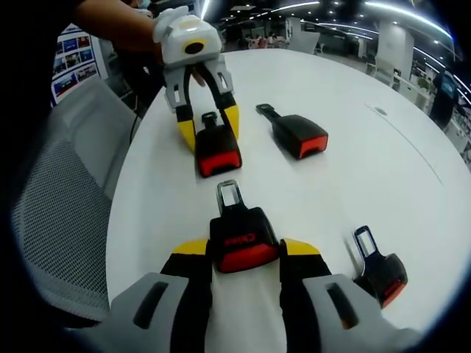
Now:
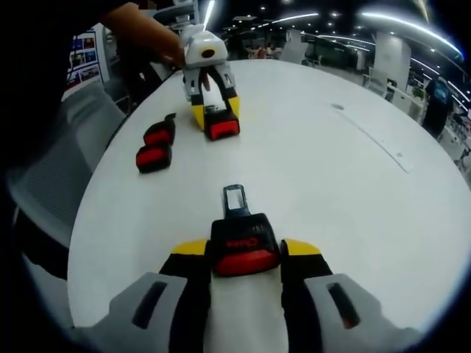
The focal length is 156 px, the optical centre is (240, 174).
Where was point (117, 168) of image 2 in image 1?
[151, 200]
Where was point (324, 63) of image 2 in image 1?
[325, 51]
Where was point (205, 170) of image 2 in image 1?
[310, 204]
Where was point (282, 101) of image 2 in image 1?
[334, 101]
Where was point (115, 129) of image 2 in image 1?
[126, 133]
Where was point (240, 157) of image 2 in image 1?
[338, 181]
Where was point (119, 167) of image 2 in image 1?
[154, 198]
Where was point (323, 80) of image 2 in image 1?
[350, 75]
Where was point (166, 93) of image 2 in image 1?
hidden
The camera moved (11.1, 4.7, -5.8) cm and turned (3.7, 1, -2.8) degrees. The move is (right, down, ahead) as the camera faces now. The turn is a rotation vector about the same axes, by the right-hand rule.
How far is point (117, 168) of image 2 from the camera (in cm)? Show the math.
Match in image 1: (151, 200)
Lens distortion: too large to triangulate
Estimated depth ≈ 21.8 cm
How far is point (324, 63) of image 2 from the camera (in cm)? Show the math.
Match in image 1: (325, 51)
Lens distortion: too large to triangulate
Estimated depth ≈ 315.6 cm
